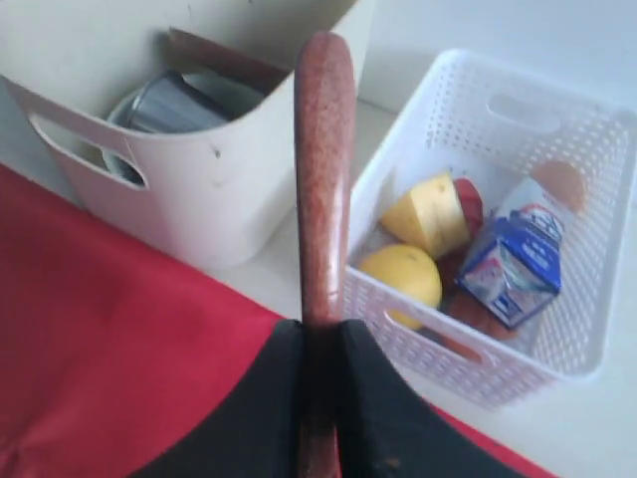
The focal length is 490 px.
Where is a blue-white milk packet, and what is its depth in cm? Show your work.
Pixel: (513, 263)
Edge pixels: (486, 221), (560, 288)
Size in pixels = √((560 − 486)² + (288 − 221)²) = 100 px
Physical size ≈ 6.1 cm
Depth = focal length × physical size ÷ size in pixels = 490 × 6.1 ÷ 100 = 29.9 cm
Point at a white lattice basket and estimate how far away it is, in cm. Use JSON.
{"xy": [597, 199], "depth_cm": 33.5}
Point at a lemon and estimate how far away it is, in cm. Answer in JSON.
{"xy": [400, 274], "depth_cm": 29.1}
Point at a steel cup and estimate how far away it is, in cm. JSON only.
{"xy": [164, 105], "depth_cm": 32.8}
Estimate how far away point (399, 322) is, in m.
0.286
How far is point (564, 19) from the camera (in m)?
0.331
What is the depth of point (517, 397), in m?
0.269
